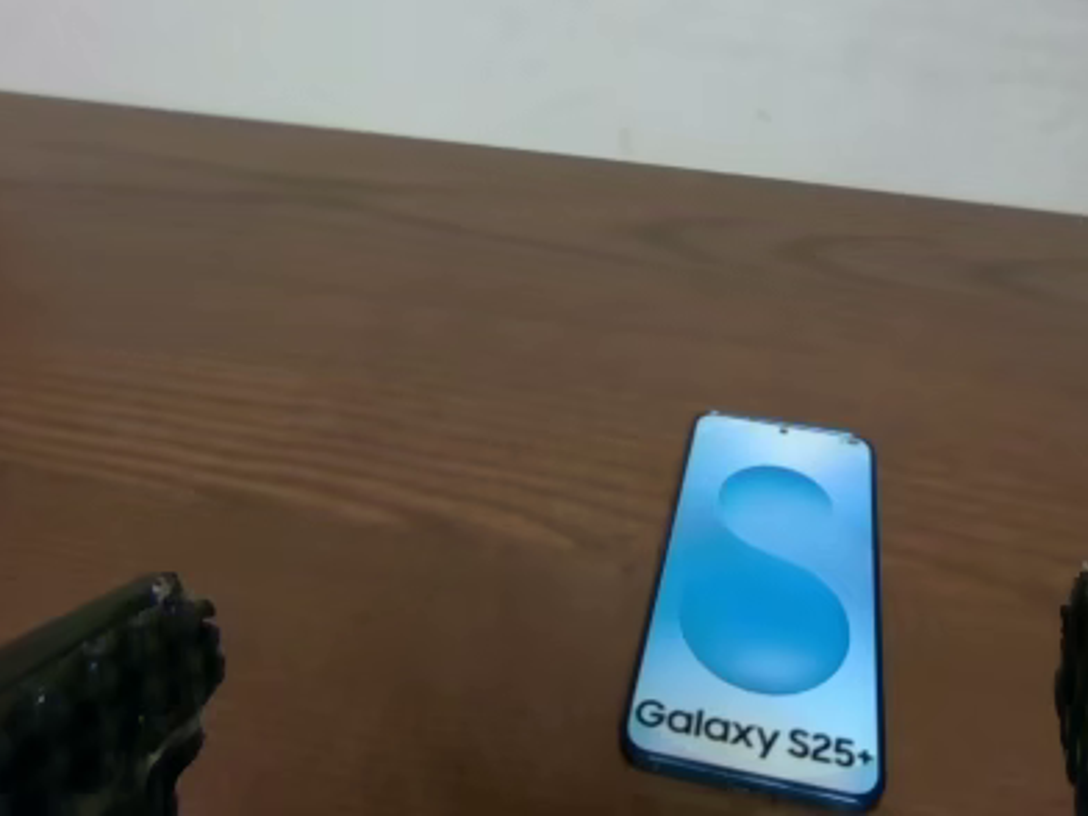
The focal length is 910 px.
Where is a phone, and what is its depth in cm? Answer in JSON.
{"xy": [753, 703], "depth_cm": 26.5}
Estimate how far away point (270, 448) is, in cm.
35.3
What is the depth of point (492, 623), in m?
0.291
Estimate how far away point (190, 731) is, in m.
0.098
